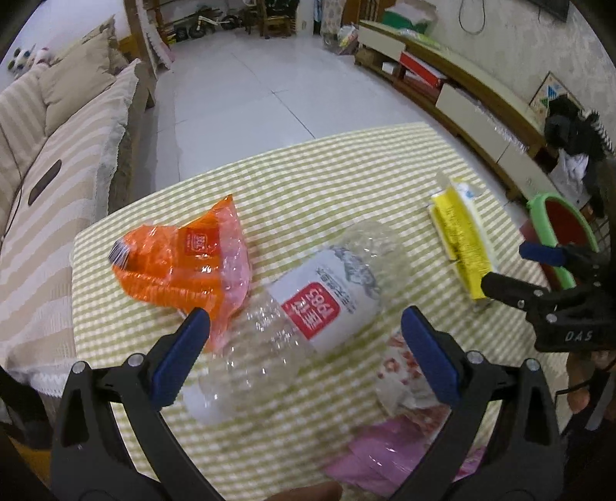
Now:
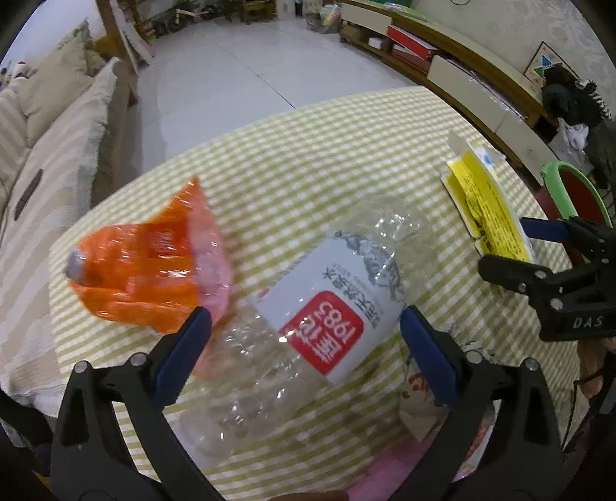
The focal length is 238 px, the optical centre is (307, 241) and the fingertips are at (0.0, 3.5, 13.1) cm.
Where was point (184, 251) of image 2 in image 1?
[214, 252]
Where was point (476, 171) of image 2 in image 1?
[456, 204]
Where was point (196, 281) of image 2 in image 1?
[223, 276]
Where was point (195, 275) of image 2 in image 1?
[222, 272]
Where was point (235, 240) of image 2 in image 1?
[254, 248]
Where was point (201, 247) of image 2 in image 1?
[229, 251]
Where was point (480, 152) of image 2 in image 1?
[463, 188]
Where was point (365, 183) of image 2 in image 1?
[362, 210]
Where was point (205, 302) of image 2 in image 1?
[227, 294]
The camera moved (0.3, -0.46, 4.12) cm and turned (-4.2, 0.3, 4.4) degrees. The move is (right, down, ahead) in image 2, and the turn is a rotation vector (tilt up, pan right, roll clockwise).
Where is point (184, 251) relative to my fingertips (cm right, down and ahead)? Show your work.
Match in image 1: (214, 252)
Lens distortion: too large to triangulate
Depth ≈ 12.7 cm
Right of the camera ≈ -7.3 cm
Down from the camera ≈ 0.6 cm
From the fingertips = (right, down, depth) − fingertips = (-7.3, 0.6, 12.7) − (0.0, 3.5, 13.1) = (-7.3, -2.9, -0.4) cm
Is that point where the fingertips would close? no
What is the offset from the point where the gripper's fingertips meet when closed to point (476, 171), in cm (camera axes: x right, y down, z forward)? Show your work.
Match in image 1: (456, 204)
Lens distortion: too large to triangulate
Depth ≈ 14.6 cm
Right of the camera ≈ 13.4 cm
Down from the camera ≈ -5.5 cm
From the fingertips = (right, down, depth) − fingertips = (13.4, -5.5, 14.6) − (0.0, 3.5, 13.1) = (13.4, -9.0, 1.5) cm
Is that point where the fingertips would close? no
